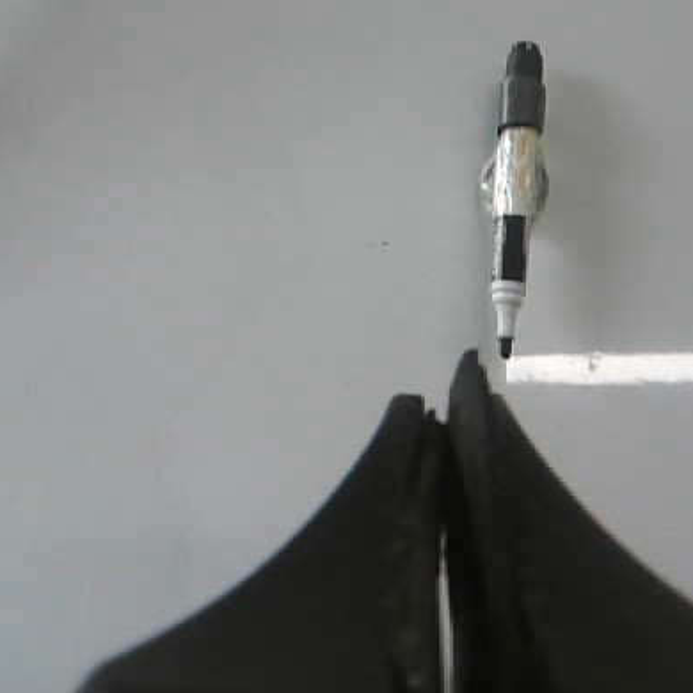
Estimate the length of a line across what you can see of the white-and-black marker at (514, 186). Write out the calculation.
Real size ≈ 12.5 cm
Edge pixels: (514, 45), (514, 336)
Size in the image = 336 - 45 = 291 px
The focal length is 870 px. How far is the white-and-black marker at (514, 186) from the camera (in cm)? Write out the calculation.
Depth = focal length · real size / size in the image = 870 · 12.5 / 291 = 37.4 cm
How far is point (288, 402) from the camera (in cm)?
36.4
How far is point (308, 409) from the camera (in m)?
0.363
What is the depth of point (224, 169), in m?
0.383
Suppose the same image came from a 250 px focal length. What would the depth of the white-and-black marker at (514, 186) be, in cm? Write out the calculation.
Depth = focal length · real size / size in the image = 250 · 12.5 / 291 = 10.7 cm
